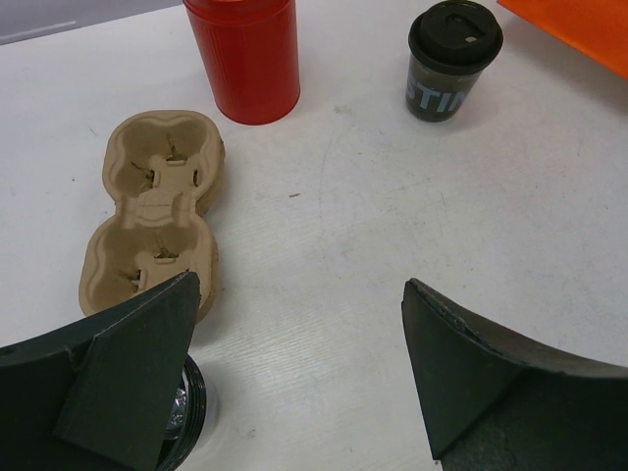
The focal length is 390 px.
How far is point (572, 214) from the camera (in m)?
0.398
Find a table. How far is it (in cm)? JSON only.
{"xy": [392, 226], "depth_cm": 39.7}
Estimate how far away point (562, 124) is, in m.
0.446
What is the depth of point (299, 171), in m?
0.426
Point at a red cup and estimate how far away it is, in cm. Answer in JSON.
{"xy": [245, 54], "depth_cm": 36.5}
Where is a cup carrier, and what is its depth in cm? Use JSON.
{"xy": [152, 211], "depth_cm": 33.3}
